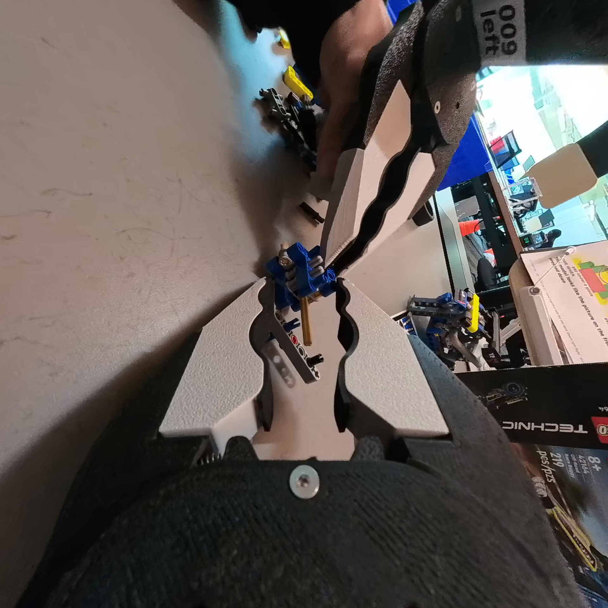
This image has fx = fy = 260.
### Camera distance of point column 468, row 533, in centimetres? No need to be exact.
It's about 4 centimetres away.

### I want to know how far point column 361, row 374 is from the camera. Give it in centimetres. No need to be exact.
Close to 8 centimetres.

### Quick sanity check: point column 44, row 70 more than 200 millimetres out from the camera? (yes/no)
No

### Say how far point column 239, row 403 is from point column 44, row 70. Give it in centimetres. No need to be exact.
Roughly 16 centimetres in a straight line.

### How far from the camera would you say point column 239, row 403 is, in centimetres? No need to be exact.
Approximately 7 centimetres.

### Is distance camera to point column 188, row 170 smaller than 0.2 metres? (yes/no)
Yes

